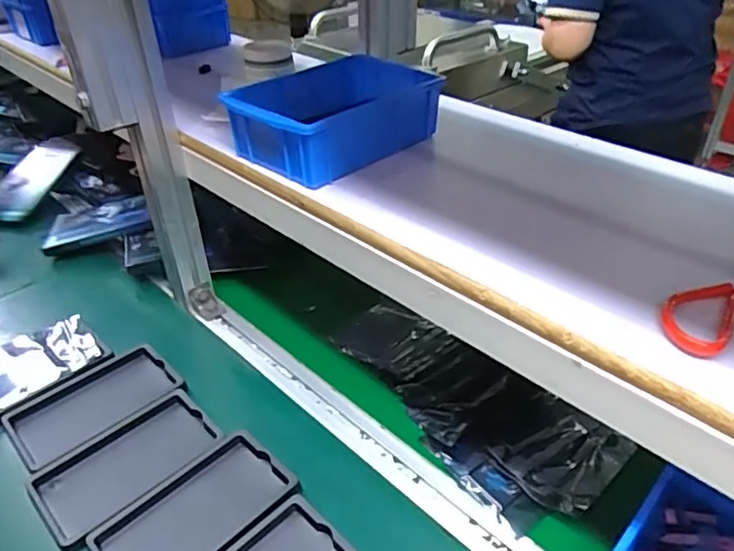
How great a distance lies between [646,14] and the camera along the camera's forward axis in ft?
3.475

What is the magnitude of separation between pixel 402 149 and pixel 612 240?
22.9 cm

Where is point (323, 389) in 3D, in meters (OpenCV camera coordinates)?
(-0.047, 0.126, 0.644)

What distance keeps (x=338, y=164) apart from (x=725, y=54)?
2462 mm

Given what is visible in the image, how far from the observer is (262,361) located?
691 millimetres

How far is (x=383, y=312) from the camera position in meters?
0.731

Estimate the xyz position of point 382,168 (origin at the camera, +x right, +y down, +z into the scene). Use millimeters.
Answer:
(15, -105, 566)

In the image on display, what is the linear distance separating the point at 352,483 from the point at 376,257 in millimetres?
221

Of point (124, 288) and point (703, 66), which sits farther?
point (703, 66)

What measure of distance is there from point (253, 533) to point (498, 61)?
4.116 feet

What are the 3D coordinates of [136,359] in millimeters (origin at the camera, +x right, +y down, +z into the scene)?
(-263, 96, 673)

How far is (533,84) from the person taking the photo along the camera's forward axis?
5.318 feet

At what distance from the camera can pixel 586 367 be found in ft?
1.195

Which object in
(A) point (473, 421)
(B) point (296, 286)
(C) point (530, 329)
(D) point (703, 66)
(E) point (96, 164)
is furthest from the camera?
(D) point (703, 66)

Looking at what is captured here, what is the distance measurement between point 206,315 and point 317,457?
0.265 meters

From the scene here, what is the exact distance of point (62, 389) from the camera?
63.8cm

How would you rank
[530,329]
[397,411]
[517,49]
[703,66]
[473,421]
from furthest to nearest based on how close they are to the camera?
1. [517,49]
2. [703,66]
3. [397,411]
4. [473,421]
5. [530,329]

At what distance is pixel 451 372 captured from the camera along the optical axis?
0.600 meters

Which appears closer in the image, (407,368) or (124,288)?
(407,368)

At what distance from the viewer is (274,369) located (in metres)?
0.678

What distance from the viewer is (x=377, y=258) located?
47.9 centimetres

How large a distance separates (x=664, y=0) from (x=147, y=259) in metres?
0.998

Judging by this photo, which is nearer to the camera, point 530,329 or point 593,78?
point 530,329
